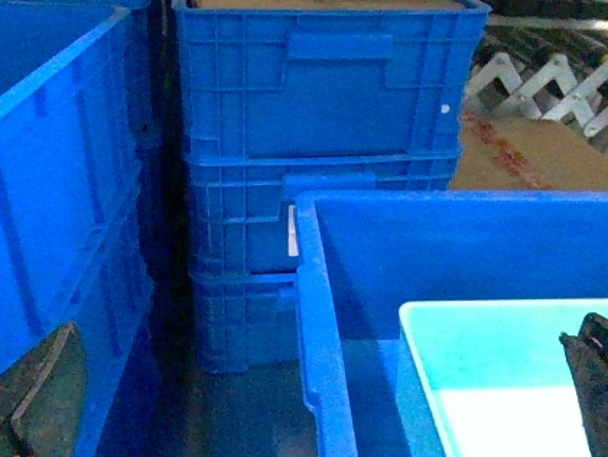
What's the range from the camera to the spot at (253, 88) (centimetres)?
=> ~58.5 centimetres.
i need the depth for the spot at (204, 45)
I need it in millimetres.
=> ~558 millimetres.
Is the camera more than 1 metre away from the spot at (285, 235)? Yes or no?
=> No.
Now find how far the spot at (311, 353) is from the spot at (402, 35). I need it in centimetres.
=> ~36.7 centimetres.
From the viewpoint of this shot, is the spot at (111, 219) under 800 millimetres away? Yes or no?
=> Yes.
